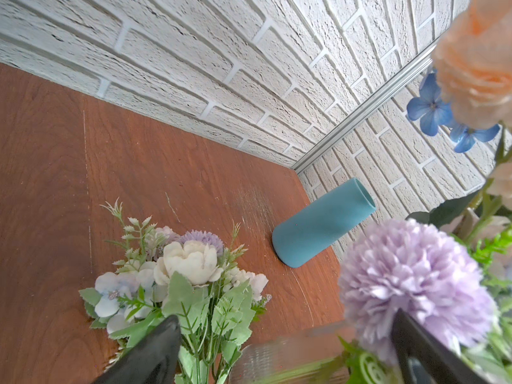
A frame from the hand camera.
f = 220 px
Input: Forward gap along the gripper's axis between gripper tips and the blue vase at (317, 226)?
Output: around 29.0 cm
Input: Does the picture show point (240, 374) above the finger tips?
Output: no
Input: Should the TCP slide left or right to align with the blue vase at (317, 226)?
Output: right
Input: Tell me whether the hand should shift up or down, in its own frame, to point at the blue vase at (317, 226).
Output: down
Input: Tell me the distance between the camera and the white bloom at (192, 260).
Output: around 19.9 cm
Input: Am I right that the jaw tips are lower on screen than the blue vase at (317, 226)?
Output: yes
